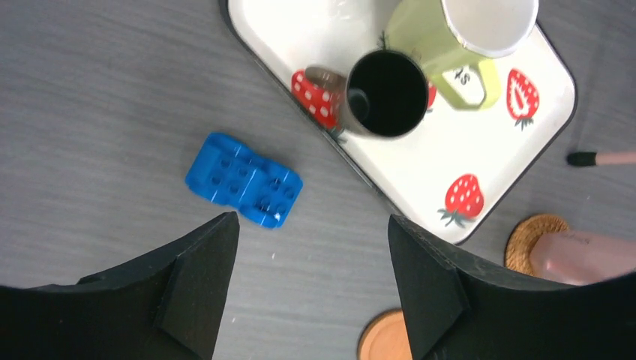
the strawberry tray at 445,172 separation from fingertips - 0.254 m
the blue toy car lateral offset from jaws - Left 0.066 m
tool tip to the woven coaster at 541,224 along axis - 0.130 m
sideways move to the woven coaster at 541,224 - Right 0.279 m
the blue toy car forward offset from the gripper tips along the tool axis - 0.094 m
